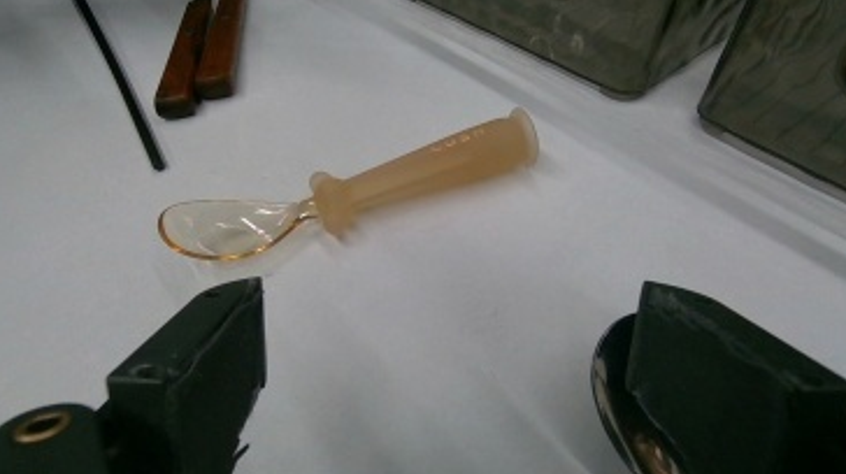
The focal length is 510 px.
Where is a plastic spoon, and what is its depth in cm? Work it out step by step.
Pixel: (214, 228)
Edges: (168, 245), (535, 143)
Apparent size = sqrt((535 - 168)**2 + (245 - 143)**2) = 381 px
Real size ~ 13.1 cm
Depth = focal length * real size / apparent size = 510 * 13.1 / 381 = 17.5 cm
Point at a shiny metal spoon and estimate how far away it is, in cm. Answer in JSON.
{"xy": [637, 440], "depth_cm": 10.6}
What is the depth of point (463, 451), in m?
0.125
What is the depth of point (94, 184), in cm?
20.2
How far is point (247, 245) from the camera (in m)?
0.173
